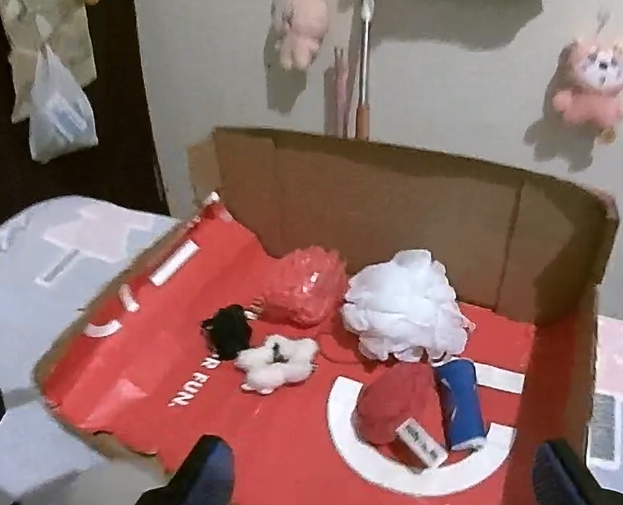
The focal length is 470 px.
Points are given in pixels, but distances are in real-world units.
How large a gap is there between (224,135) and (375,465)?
1.041 ft

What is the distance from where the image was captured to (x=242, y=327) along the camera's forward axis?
0.376m

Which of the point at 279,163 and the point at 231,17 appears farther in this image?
the point at 231,17

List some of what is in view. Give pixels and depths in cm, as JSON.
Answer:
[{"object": "blue roll", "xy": [460, 402], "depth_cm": 30.4}, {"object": "red knit ball", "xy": [397, 409], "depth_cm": 28.5}]

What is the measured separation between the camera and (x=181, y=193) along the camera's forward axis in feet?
5.949

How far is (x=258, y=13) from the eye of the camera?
1275mm

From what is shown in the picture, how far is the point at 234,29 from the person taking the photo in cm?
133.2

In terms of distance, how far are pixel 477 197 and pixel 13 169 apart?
1.305 metres

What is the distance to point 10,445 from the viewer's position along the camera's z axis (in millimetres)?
315

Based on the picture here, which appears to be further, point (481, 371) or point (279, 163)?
point (279, 163)

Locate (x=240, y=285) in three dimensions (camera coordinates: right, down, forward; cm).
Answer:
(-6.9, 3.0, 45.4)

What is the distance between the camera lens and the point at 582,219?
313 millimetres

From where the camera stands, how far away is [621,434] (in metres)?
0.277

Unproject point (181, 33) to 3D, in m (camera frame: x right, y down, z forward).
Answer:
(-0.445, -0.733, 1.419)

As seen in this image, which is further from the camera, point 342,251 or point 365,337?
point 342,251

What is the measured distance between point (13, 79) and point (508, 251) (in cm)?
132.7

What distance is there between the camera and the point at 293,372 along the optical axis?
1.092 ft

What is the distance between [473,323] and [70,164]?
1.388 metres
